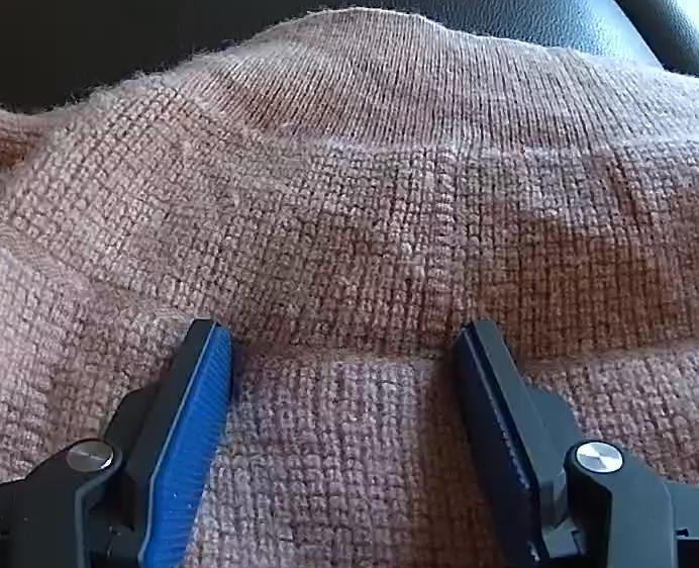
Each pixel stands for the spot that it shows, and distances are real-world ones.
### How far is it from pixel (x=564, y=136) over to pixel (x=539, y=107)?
13mm

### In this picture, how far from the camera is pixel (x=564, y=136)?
147mm

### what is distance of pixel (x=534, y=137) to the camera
148mm

